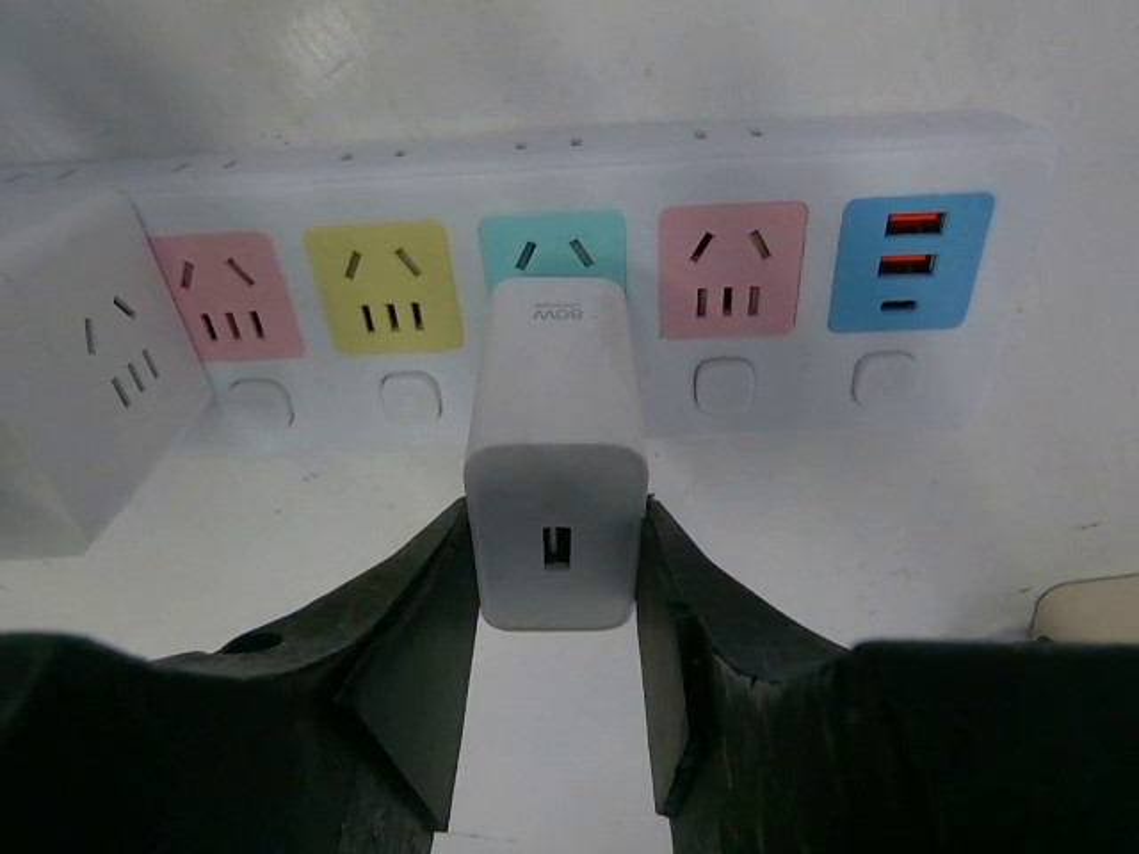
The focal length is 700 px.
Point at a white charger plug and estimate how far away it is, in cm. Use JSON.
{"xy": [554, 483], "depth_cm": 12.1}
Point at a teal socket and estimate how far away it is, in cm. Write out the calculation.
Location: (554, 241)
Endpoints: (483, 254), (625, 250)
Size in pixels = √((625 − 483)² + (254 − 250)²) = 142 px
True size ≈ 3.4 cm
Distance = focal length × true size / size in pixels = 700 × 3.4 / 142 = 16.8 cm
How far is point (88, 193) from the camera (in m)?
0.15
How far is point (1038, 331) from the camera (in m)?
0.21
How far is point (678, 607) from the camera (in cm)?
8.7
